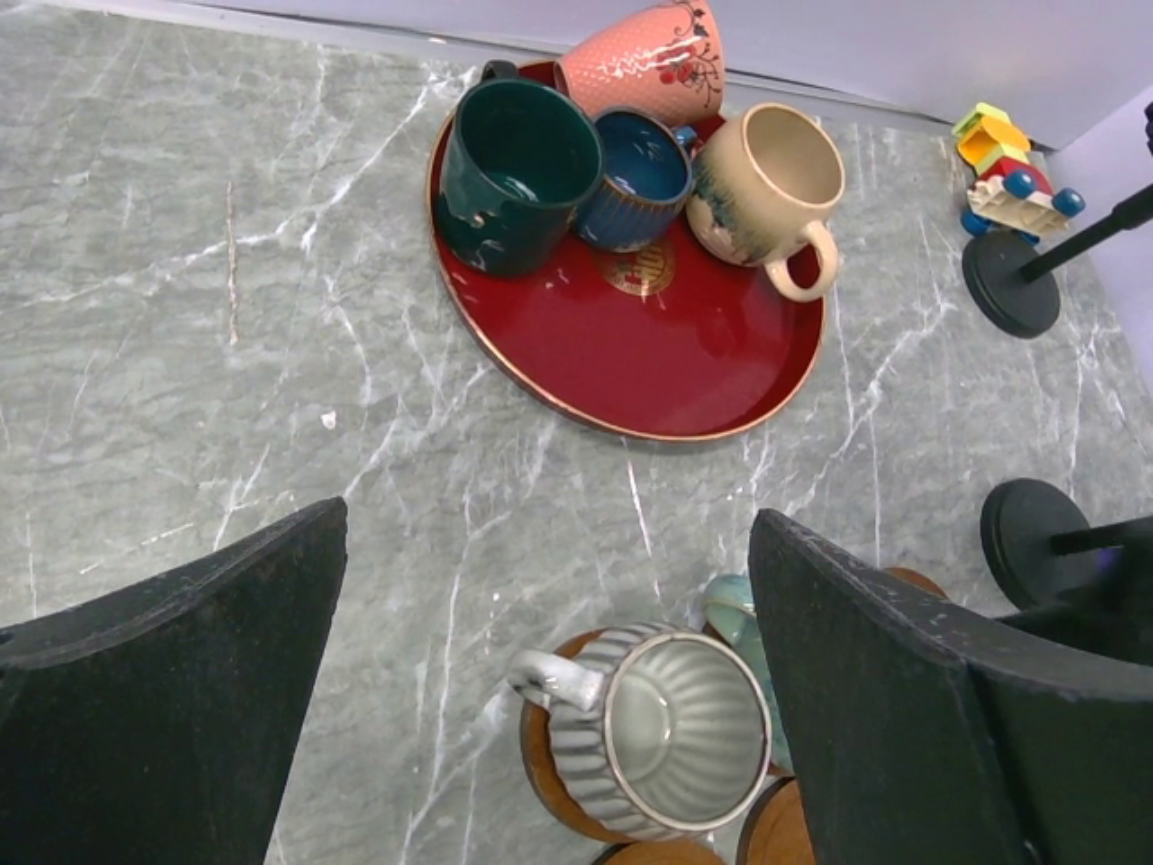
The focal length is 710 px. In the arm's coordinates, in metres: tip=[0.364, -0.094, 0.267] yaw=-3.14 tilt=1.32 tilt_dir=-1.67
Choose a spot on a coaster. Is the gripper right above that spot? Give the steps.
Coaster: pixel (546, 783)
Going straight down, the gripper lands at: (385, 651)
Error right in the image: about 0.087 m
Error up in the image: about -0.061 m
Image right, in the arm's axes = (cos(yaw), sin(yaw)) = (cos(-3.14), sin(-3.14)) = (-1.000, -0.002)
Image up, in the arm's axes = (-sin(yaw), cos(yaw)) = (0.002, -1.000)
Move = error right * image right + error up * image up = 0.087 * (-1.000, -0.002) + (-0.061) * (0.002, -1.000) = (-0.087, 0.061) m
New position = tip + move = (0.364, -0.094) + (-0.087, 0.061) = (0.277, -0.033) m
Distance to move = sqrt((-0.087)^2 + 0.061^2) = 0.106 m
Lined up (within 0.02 m)? 0.106 >= 0.02, so no
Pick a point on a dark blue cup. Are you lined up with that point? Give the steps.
Dark blue cup: pixel (651, 166)
Going straight down, the gripper lands at: (385, 651)
Error right in the image: about 0.134 m
Error up in the image: about 0.326 m
Image right, in the arm's axes = (cos(yaw), sin(yaw)) = (cos(-3.14), sin(-3.14)) = (-1.000, -0.002)
Image up, in the arm's axes = (-sin(yaw), cos(yaw)) = (0.002, -1.000)
Move = error right * image right + error up * image up = 0.134 * (-1.000, -0.002) + 0.326 * (0.002, -1.000) = (-0.133, -0.326) m
New position = tip + move = (0.364, -0.094) + (-0.133, -0.326) = (0.231, -0.420) m
Distance to move = sqrt((-0.133)^2 + (-0.326)^2) = 0.352 m
Lined up (within 0.02 m)? 0.352 >= 0.02, so no
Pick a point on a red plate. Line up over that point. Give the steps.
Red plate: pixel (667, 343)
Going straight down, the gripper lands at: (385, 651)
Error right in the image: about 0.164 m
Error up in the image: about 0.215 m
Image right, in the arm's axes = (cos(yaw), sin(yaw)) = (cos(-3.14), sin(-3.14)) = (-1.000, -0.002)
Image up, in the arm's axes = (-sin(yaw), cos(yaw)) = (0.002, -1.000)
Move = error right * image right + error up * image up = 0.164 * (-1.000, -0.002) + 0.215 * (0.002, -1.000) = (-0.164, -0.215) m
New position = tip + move = (0.364, -0.094) + (-0.164, -0.215) = (0.200, -0.309) m
Distance to move = sqrt((-0.164)^2 + (-0.215)^2) = 0.270 m
Lined up before the move (within 0.02 m)? 0.270 >= 0.02, so no
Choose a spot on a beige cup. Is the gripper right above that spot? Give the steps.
Beige cup: pixel (766, 181)
Going straight down, the gripper lands at: (385, 651)
Error right in the image: about 0.188 m
Error up in the image: about 0.289 m
Image right, in the arm's axes = (cos(yaw), sin(yaw)) = (cos(-3.14), sin(-3.14)) = (-1.000, -0.002)
Image up, in the arm's axes = (-sin(yaw), cos(yaw)) = (0.002, -1.000)
Move = error right * image right + error up * image up = 0.188 * (-1.000, -0.002) + 0.289 * (0.002, -1.000) = (-0.187, -0.289) m
New position = tip + move = (0.364, -0.094) + (-0.187, -0.289) = (0.177, -0.383) m
Distance to move = sqrt((-0.187)^2 + (-0.289)^2) = 0.344 m
Lined up (within 0.02 m)? 0.344 >= 0.02, so no
